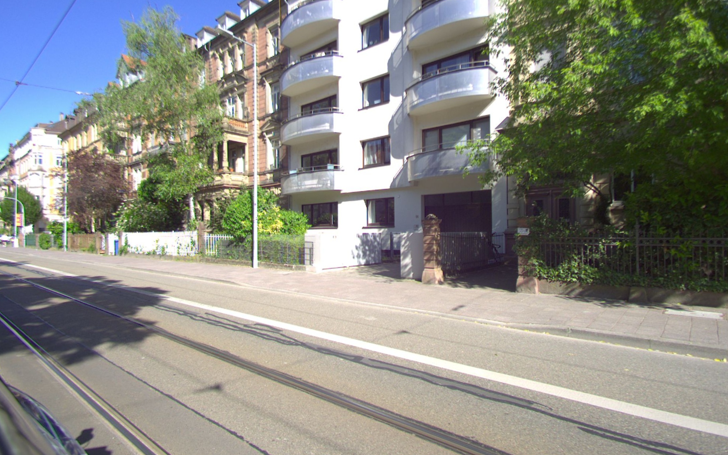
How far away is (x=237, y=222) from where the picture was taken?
16.5 m

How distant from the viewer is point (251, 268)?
52.5 feet

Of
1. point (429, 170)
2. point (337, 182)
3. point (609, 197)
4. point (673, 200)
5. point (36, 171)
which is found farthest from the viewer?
point (36, 171)

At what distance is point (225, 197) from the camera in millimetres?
24924

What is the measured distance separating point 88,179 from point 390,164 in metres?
29.7

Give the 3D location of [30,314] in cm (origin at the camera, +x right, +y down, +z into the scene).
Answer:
(-628, 159, 739)

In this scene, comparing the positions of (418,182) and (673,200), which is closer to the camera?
(673,200)

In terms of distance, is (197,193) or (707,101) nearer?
(707,101)

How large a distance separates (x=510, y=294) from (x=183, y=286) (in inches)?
348

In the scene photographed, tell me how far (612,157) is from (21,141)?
9869cm

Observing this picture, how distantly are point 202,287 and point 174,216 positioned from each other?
79.6 ft

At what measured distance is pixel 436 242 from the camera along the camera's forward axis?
1038 centimetres

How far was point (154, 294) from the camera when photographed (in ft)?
32.9

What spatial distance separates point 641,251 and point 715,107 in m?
2.83

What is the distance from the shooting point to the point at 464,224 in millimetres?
16483

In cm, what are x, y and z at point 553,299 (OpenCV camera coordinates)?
(387, 143, 809)

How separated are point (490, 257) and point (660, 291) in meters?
6.50

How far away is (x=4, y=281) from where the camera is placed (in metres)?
13.1

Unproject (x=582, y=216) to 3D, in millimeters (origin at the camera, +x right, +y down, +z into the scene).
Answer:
(7272, -364, 13231)

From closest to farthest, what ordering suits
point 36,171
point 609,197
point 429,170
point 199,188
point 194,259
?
point 609,197
point 429,170
point 194,259
point 199,188
point 36,171

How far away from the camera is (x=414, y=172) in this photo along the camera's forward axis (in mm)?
16584

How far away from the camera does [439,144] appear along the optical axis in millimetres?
17180

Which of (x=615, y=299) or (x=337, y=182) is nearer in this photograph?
(x=615, y=299)
